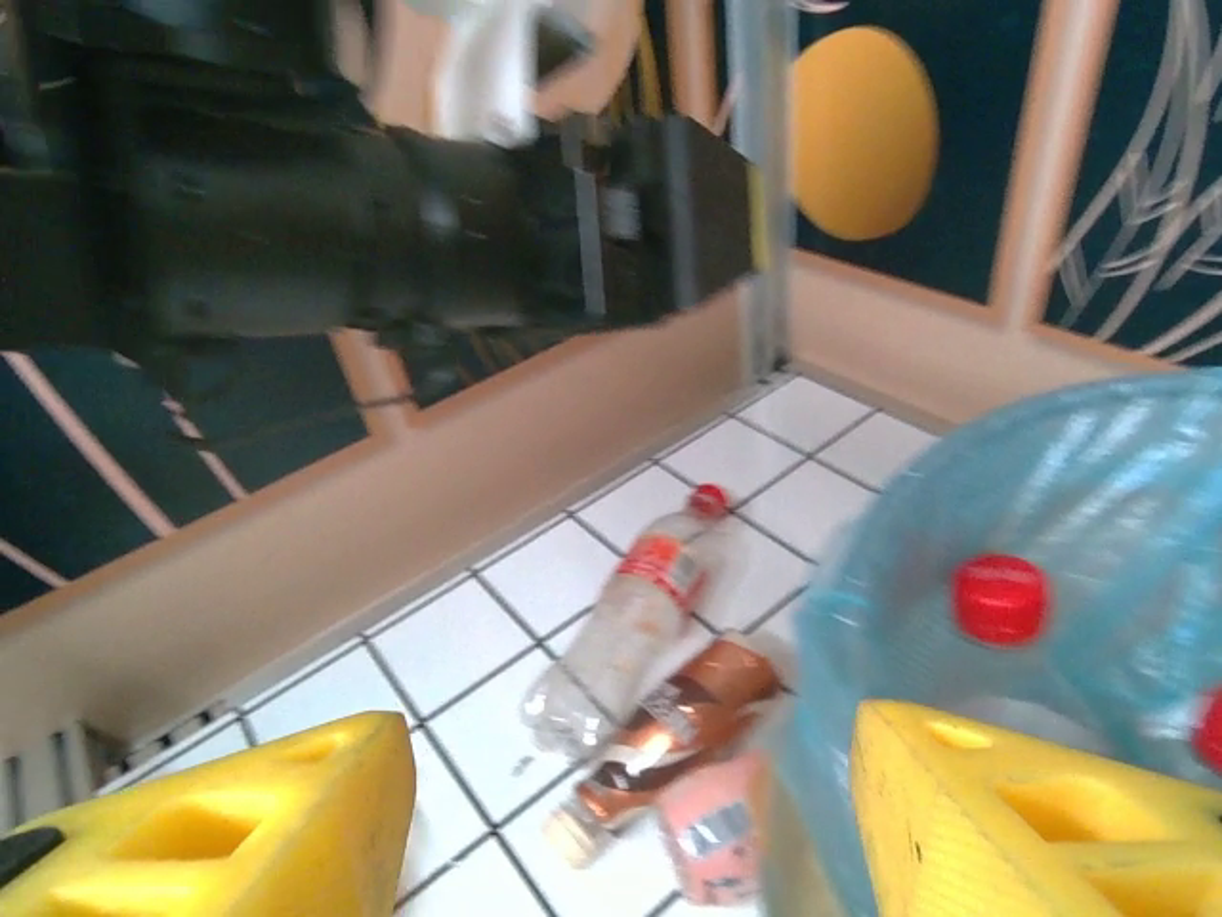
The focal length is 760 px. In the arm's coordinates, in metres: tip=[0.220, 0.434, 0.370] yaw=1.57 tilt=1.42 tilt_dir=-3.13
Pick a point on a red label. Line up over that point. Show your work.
Red label: pixel (659, 558)
Where the gripper would land: below the image
Gap right in the image ≈ -0.005 m
Gap up in the image ≈ 0.338 m
Image right, in the arm's axes = (cos(yaw), sin(yaw)) = (cos(1.57), sin(1.57)) = (0.001, 1.000)
Image up, in the arm's axes = (-sin(yaw), cos(yaw)) = (-1.000, 0.001)
Move = gap right · image right + gap up · image up = -0.005 · (0.001, 1.000) + 0.338 · (-1.000, 0.001) = (-0.338, -0.005) m
Target = tip + move = (0.220, 0.434) + (-0.338, -0.005) = (-0.118, 0.429) m
Distance to move = √((-0.338)² + (-0.005)²) = 0.338 m
Lined up already (within 0.02 m)? 0.338 ≥ 0.02, so no
